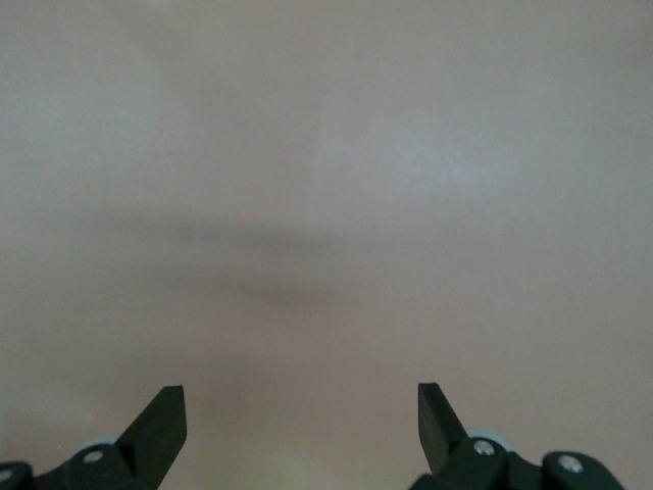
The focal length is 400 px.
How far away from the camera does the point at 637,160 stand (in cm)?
58.1

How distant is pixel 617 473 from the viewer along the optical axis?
64.6 centimetres

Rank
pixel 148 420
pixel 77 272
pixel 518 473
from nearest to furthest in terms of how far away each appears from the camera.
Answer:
pixel 518 473, pixel 148 420, pixel 77 272

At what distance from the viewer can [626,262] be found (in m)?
0.601

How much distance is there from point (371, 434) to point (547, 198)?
1.582 feet

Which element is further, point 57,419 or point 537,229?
point 57,419

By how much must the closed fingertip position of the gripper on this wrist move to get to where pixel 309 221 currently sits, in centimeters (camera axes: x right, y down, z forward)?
(-2.1, -10.1, 47.9)

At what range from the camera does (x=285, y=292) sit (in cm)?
66.3

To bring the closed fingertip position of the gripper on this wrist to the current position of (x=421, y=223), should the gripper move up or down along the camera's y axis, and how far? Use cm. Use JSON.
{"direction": "up", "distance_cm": 9.7}

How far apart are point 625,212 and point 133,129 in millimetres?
787

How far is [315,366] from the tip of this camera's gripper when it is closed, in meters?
0.530

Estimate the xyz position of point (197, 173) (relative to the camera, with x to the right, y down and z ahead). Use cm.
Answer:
(-21.6, -12.1, 64.6)

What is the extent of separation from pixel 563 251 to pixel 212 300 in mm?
573

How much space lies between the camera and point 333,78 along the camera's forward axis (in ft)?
1.992

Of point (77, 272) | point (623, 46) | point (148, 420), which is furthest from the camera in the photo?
point (77, 272)

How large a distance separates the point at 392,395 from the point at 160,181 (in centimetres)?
52.9

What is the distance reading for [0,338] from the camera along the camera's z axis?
71.7 cm

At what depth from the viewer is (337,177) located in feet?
2.065

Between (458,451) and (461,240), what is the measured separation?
547 millimetres

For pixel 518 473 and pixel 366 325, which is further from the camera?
pixel 366 325

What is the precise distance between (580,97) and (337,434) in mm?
662

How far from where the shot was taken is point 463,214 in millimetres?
619

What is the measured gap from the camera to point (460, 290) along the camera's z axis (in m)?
0.634

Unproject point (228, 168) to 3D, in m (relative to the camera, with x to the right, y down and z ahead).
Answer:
(-0.164, -0.126, 0.641)

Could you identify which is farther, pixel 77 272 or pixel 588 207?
pixel 77 272

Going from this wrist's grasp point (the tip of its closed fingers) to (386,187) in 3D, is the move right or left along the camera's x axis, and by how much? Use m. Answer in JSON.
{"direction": "right", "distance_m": 0.101}

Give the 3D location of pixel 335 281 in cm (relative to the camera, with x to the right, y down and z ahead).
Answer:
(1.0, 5.7, 65.3)
